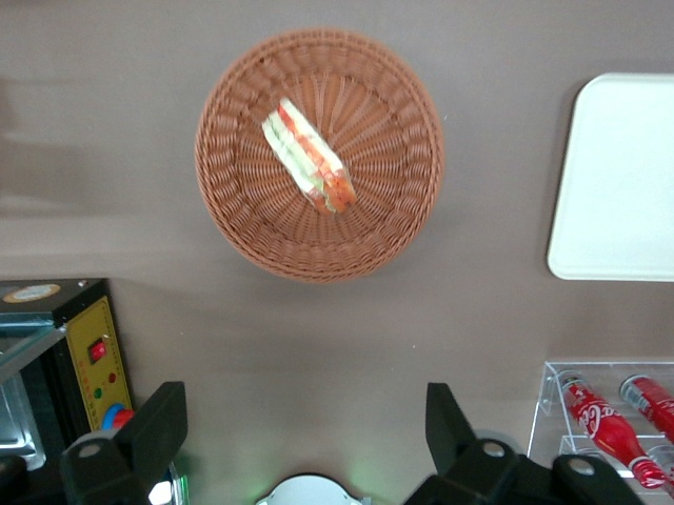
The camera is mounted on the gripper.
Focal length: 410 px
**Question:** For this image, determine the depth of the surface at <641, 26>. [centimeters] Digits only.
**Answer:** 48.0

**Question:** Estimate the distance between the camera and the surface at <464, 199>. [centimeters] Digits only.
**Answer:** 54.5

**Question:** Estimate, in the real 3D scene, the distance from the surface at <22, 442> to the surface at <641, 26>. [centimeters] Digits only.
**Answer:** 90.5

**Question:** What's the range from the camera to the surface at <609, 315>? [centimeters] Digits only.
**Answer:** 59.5

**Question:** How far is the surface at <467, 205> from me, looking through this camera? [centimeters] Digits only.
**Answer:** 54.7

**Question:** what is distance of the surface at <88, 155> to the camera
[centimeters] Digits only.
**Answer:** 53.2

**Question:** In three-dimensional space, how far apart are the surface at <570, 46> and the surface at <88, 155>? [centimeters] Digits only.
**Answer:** 61.9

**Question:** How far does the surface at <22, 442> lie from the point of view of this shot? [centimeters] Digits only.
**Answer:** 50.9

